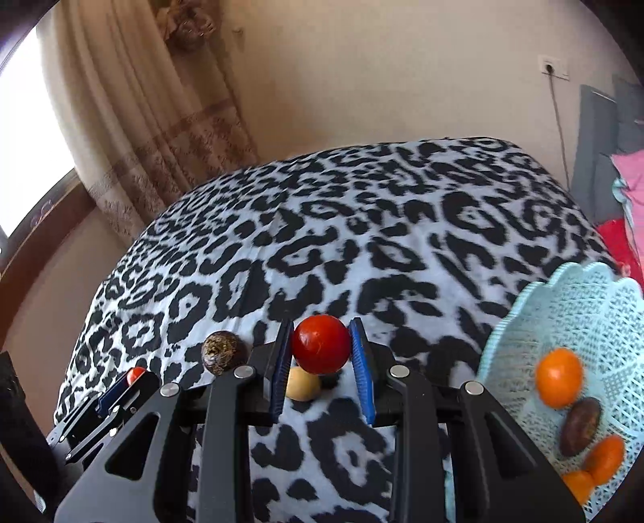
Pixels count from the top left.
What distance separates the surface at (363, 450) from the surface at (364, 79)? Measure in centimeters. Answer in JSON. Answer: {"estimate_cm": 113.3}
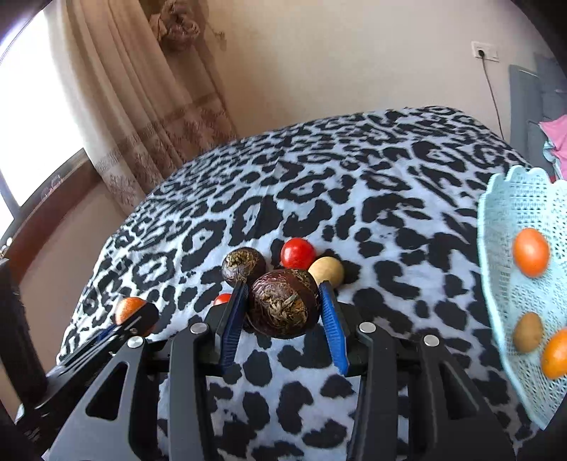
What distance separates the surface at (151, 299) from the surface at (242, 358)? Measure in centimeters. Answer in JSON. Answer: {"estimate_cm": 14.5}
